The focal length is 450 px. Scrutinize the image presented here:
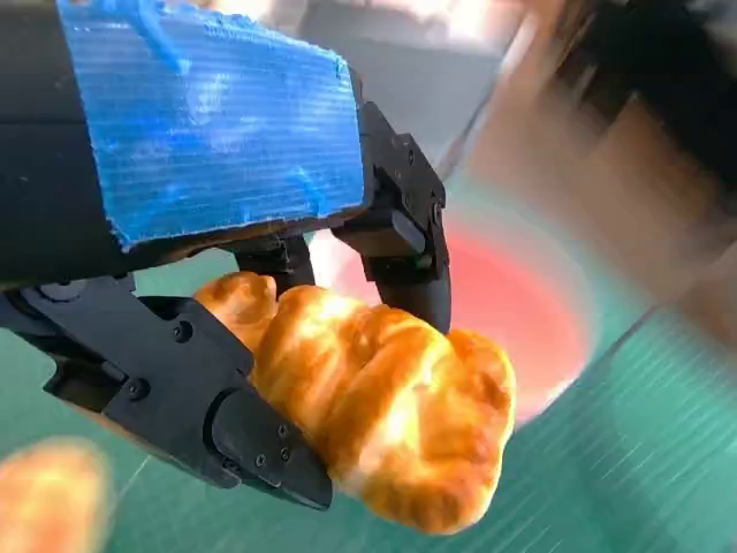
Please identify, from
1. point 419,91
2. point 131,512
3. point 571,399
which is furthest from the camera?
point 419,91

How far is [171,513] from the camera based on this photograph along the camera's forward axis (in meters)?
0.273

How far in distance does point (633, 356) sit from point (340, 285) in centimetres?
30.4

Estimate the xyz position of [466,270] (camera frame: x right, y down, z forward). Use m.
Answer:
(0.091, -0.008, 0.411)

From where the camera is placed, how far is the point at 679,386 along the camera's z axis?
423 millimetres

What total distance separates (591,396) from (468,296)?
142 mm

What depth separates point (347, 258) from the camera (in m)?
0.377

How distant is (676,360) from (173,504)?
0.469 m

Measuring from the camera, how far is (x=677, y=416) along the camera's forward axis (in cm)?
39.5

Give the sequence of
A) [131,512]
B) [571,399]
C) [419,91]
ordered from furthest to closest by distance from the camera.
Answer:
[419,91] > [571,399] > [131,512]

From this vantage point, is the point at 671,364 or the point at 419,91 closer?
the point at 671,364

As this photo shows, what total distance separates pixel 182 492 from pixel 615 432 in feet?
1.099

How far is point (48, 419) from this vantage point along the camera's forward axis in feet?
1.002

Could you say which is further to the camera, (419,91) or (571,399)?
(419,91)

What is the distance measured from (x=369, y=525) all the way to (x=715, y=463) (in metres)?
0.291

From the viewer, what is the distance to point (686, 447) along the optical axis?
37.0 cm

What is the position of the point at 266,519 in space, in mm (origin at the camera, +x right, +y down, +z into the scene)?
(-63, 149, 279)

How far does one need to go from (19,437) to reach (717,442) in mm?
534

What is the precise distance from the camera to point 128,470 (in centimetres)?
28.9

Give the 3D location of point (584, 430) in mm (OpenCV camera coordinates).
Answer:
(179, 124, 369)

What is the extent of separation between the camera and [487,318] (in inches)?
14.90

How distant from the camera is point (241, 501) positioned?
0.285 m
